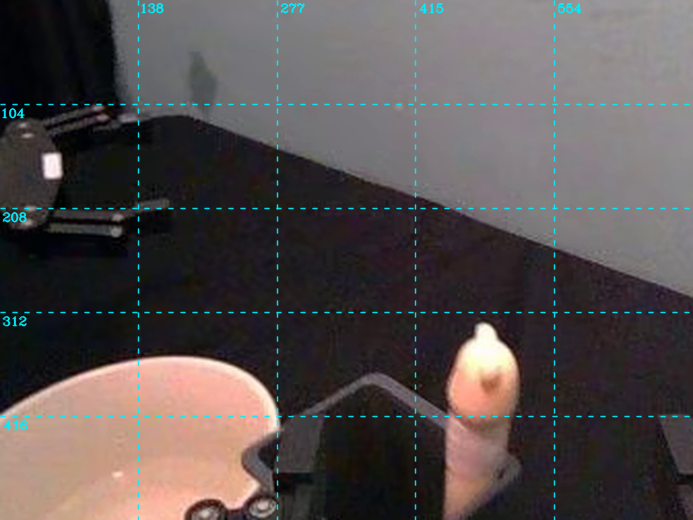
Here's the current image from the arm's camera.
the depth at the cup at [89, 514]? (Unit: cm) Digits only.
38.2

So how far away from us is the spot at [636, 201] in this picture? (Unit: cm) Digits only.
49.9

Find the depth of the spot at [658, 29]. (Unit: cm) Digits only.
43.5

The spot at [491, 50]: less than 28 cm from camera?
nope

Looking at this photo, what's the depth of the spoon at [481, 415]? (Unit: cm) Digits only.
19.1

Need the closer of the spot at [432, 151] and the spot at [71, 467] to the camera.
spot at [71, 467]

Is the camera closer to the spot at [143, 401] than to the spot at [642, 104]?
yep

